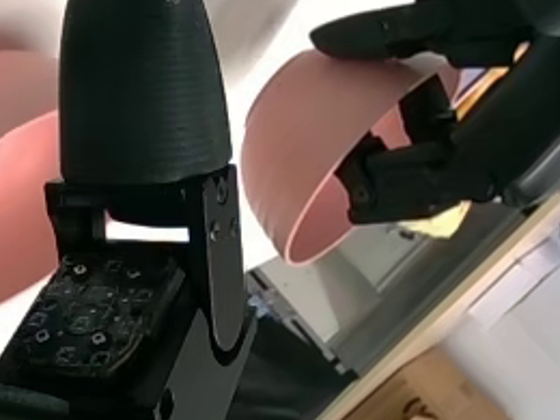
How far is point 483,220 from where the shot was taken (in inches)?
82.13

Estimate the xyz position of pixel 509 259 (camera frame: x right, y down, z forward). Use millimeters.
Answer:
(547, 122, 2164)

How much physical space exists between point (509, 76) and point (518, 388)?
2191 mm

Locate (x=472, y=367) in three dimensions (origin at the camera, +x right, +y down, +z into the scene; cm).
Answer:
(52.2, 43.5, 243.3)

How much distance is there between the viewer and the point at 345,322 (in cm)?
224.1

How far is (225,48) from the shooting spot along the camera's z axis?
453 millimetres

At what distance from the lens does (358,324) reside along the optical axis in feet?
7.323

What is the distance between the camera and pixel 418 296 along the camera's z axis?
218.1cm

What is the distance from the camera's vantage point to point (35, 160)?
1.178 feet

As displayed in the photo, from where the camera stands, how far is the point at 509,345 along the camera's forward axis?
93.64 inches

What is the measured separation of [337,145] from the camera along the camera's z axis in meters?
0.361

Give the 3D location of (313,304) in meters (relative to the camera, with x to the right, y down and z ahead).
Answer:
(0.079, 0.242, 2.197)

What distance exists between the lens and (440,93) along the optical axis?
379mm

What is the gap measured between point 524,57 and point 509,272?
6.801 ft

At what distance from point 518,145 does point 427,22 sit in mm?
65
